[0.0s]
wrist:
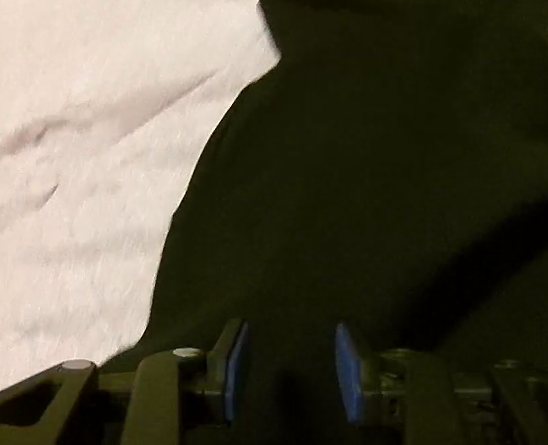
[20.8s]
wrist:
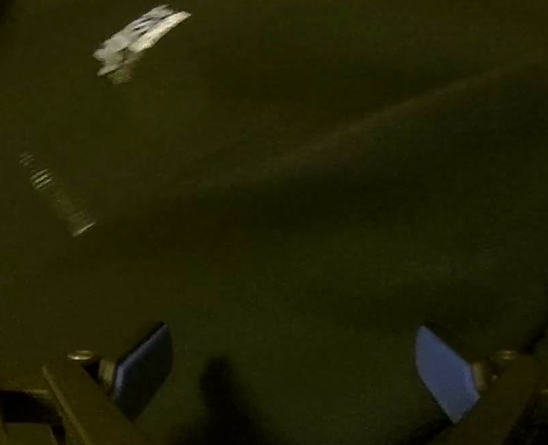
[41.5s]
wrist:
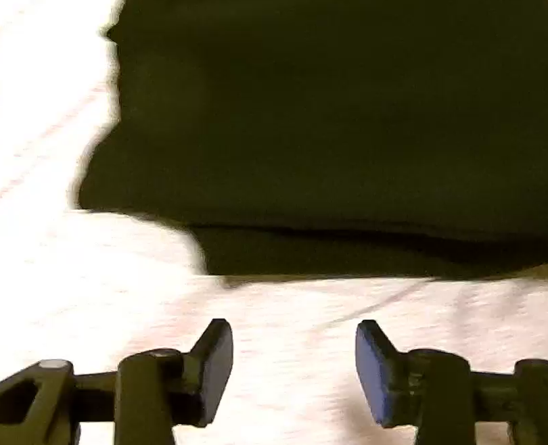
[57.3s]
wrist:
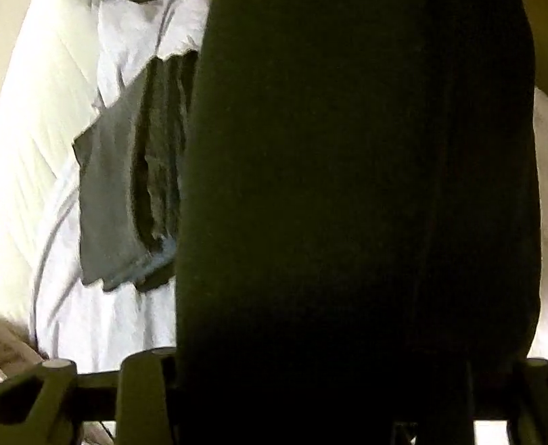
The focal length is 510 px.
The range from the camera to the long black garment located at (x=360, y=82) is 8.9 centimetres.
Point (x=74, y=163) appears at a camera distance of 94.0 centimetres.
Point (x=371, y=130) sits 8.9 centimetres from the camera.
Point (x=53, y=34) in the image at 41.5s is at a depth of 44.5 centimetres.
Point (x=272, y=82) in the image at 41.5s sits 31.4 centimetres from the camera.
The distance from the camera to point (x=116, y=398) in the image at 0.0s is 9.1 centimetres.
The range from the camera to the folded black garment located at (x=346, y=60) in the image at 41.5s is 30.0 centimetres.
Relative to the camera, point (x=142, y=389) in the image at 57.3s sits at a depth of 8.6 centimetres.
